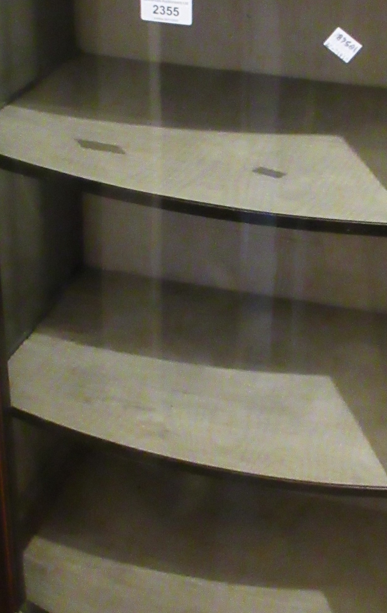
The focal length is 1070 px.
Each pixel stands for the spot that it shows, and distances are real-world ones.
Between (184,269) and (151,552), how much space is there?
12.9 inches

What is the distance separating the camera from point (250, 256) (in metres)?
1.07

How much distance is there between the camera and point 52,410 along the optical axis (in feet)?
3.57

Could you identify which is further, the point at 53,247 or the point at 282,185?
the point at 53,247

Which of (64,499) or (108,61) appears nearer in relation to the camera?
(108,61)

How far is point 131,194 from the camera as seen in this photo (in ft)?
3.20

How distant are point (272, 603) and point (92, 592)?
0.64ft

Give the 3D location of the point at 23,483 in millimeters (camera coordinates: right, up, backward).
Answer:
(-179, -186, -1154)

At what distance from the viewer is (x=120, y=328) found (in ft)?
3.80

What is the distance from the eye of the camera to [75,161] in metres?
0.98

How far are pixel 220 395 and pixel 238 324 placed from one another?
0.08 metres

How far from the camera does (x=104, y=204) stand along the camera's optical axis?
41.7 inches

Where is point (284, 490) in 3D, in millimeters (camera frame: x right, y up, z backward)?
(97, -196, -1154)

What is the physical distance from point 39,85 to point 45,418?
329 millimetres

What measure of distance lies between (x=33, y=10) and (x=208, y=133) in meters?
0.19

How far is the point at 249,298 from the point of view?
1.12 meters

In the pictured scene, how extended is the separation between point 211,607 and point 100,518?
16 centimetres

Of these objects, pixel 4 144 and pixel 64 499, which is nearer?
pixel 4 144

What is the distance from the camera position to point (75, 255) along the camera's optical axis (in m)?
1.14

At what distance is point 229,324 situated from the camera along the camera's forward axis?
1125 millimetres

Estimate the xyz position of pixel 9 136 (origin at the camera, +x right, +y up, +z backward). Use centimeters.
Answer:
(-17, 16, -98)
